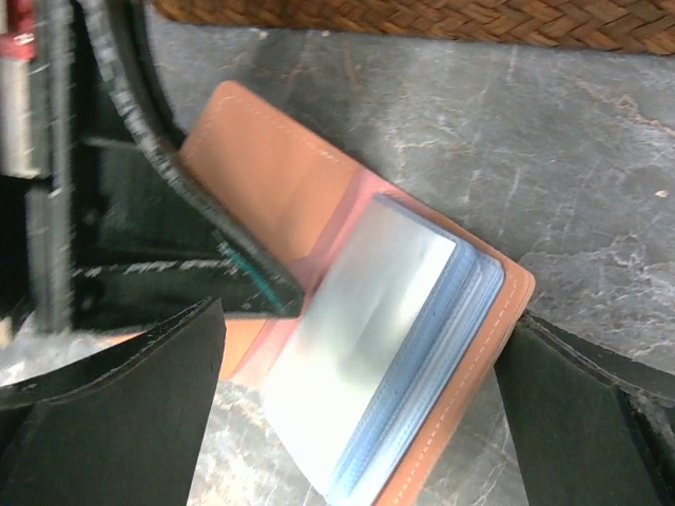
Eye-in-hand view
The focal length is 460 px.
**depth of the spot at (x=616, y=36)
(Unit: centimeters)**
14.4 centimeters

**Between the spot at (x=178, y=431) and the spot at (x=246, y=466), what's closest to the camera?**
the spot at (x=178, y=431)

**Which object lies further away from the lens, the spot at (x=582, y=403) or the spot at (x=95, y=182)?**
the spot at (x=95, y=182)

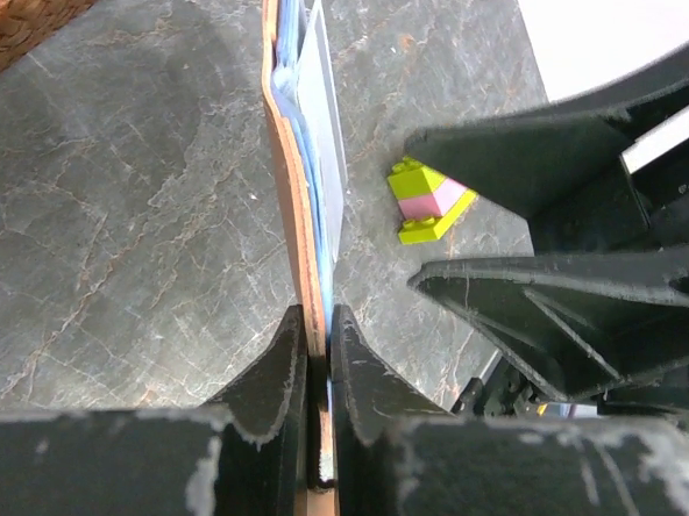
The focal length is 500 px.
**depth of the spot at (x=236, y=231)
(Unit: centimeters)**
26.9 centimeters

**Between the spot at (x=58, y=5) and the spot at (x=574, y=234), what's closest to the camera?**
the spot at (x=58, y=5)

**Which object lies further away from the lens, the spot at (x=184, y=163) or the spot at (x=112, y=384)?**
the spot at (x=184, y=163)

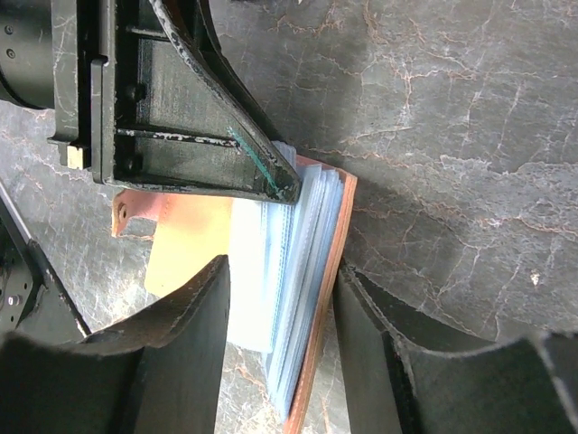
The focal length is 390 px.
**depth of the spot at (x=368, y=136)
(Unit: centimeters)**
19.2 centimeters

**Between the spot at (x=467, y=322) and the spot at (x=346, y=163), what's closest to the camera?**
the spot at (x=467, y=322)

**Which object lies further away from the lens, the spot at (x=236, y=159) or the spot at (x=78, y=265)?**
the spot at (x=78, y=265)

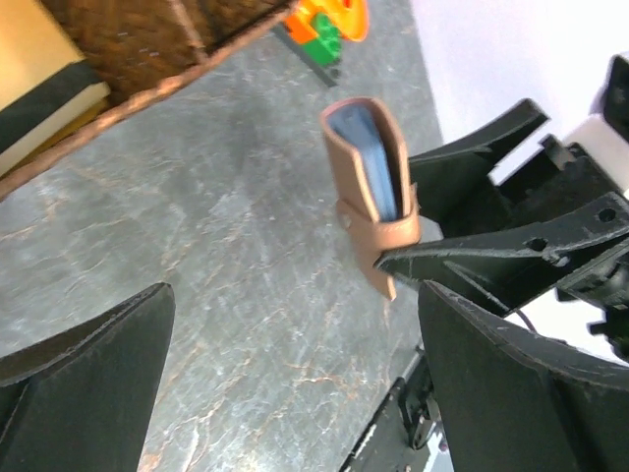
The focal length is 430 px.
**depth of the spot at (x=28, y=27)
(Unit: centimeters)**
18.3 centimeters

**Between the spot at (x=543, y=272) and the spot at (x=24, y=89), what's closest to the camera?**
the spot at (x=24, y=89)

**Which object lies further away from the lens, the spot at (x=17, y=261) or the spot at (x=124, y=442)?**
the spot at (x=17, y=261)

